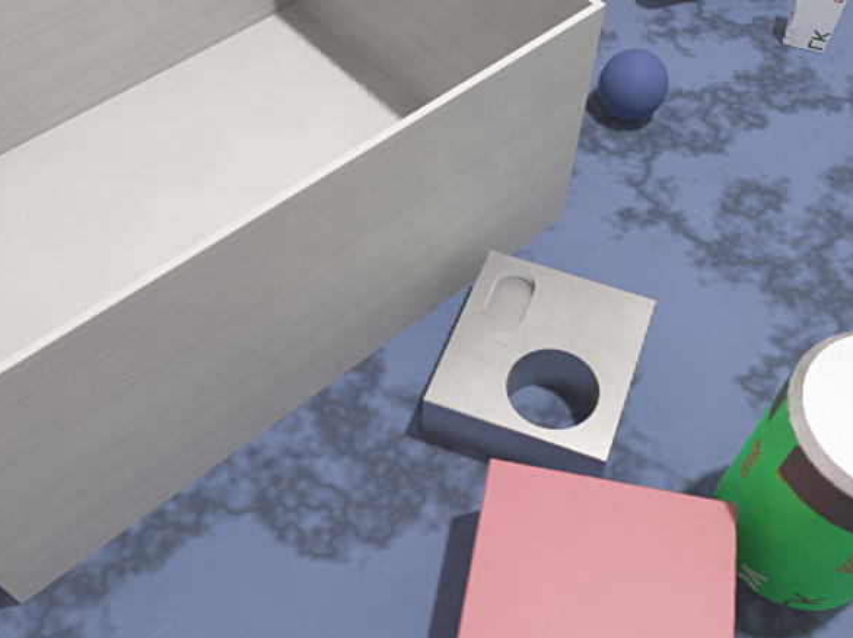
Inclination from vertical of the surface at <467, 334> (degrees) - 90 degrees
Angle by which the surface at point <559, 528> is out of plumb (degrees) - 90 degrees
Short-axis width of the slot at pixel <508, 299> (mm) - 19 mm
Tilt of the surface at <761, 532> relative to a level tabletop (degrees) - 90 degrees
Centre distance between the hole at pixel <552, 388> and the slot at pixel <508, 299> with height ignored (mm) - 51 mm
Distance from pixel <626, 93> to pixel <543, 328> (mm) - 173 mm
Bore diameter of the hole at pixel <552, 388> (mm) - 42 mm
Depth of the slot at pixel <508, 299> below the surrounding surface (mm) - 6 mm
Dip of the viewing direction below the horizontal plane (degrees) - 56 degrees
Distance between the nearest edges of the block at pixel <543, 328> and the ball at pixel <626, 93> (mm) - 136 mm
